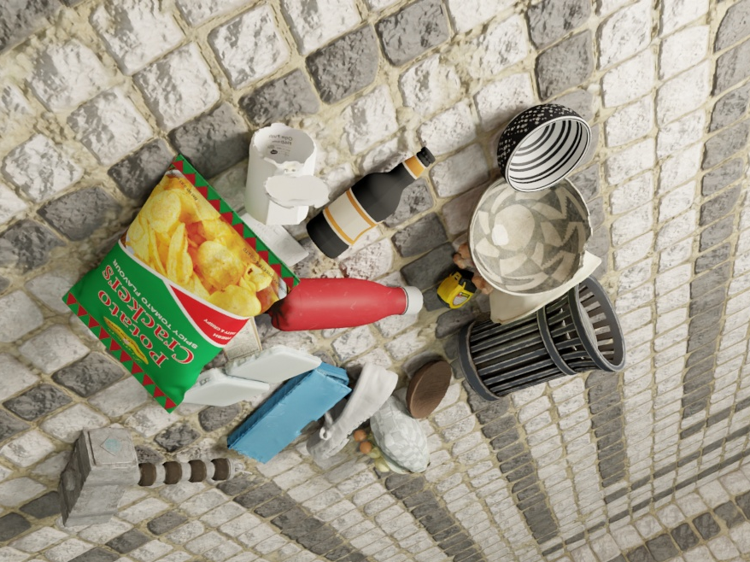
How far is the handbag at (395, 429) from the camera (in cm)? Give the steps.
Opposite edges: (395, 396), (396, 472)
Actual size parallel to the image plane ≈ 14.2 cm
Apparent size = √((396 − 395)² + (472 − 396)²) = 76 px
Focal length ≈ 780 px
Depth = focal length × actual size / apparent size = 780 × 14.2 / 76 = 145.7 cm
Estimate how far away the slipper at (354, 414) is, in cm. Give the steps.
Opposite edges: (386, 369), (315, 460)
Actual size parallel to the image plane ≈ 20.2 cm
Apparent size = √((386 − 315)² + (460 − 369)²) = 115 px
Depth = focal length × actual size / apparent size = 780 × 20.2 / 115 = 137.0 cm
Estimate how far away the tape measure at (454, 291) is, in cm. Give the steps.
Opposite edges: (440, 299), (472, 272)
Actual size parallel to the image plane ≈ 6.5 cm
Apparent size = √((472 − 440)² + (299 − 272)²) = 42 px
Depth = focal length × actual size / apparent size = 780 × 6.5 / 42 = 120.7 cm
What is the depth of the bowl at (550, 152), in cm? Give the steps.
Opposite edges: (497, 145), (591, 145)
Actual size parallel to the image plane ≈ 12.1 cm
Apparent size = 591 − 497 = 94 px
Depth = focal length × actual size / apparent size = 780 × 12.1 / 94 = 100.4 cm
